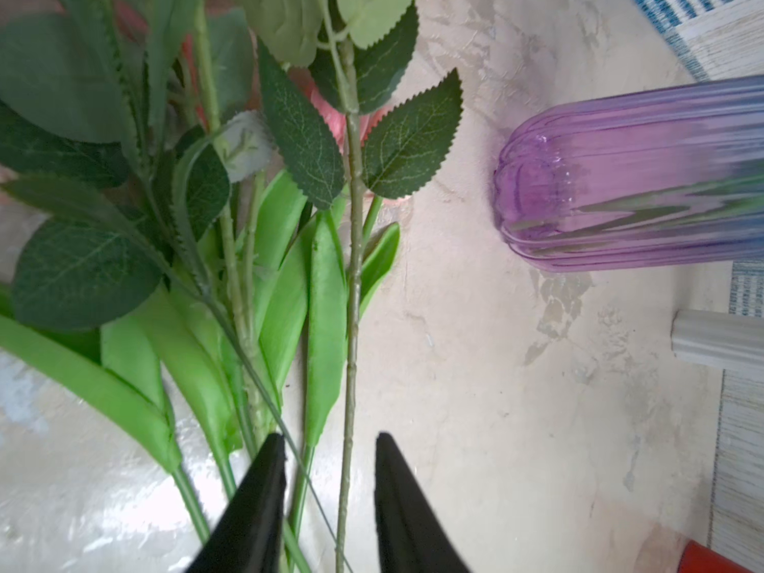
- I need to know whether the stem located at column 183, row 484 is less than 100 mm from the hand's fingertips. Format: JSON
- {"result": true}
